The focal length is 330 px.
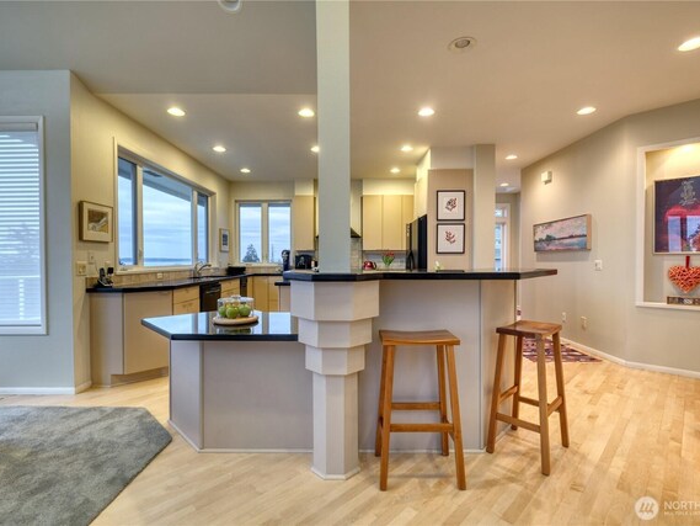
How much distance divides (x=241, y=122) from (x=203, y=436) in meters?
3.12

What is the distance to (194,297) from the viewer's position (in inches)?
151

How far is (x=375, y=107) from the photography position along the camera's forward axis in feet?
10.6

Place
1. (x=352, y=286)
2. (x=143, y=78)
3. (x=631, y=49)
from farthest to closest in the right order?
(x=143, y=78) > (x=631, y=49) > (x=352, y=286)

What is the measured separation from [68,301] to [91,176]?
43.7 inches

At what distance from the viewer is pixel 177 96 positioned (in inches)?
122

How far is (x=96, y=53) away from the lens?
2479 millimetres

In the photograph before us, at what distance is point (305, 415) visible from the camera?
188 cm

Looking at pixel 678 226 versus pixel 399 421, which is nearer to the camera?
pixel 399 421

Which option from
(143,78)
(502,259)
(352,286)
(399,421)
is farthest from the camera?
(502,259)

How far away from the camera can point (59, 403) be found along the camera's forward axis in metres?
2.58

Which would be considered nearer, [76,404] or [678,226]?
[76,404]

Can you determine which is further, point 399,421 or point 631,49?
point 631,49

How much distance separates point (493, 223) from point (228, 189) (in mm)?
4806

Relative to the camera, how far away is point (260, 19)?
2094mm

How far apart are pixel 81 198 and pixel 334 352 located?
9.04ft

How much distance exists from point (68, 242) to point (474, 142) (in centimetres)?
443

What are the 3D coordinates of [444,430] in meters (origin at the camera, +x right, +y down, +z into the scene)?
(0.47, 0.82, 1.61)

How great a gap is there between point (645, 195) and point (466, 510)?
3624 mm

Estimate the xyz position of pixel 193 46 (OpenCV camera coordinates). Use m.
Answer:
(-1.12, -1.55, 2.38)

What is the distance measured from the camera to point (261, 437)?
6.22 feet

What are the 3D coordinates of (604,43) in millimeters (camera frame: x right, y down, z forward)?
(1742, -1497, 2230)

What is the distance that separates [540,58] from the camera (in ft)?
7.89
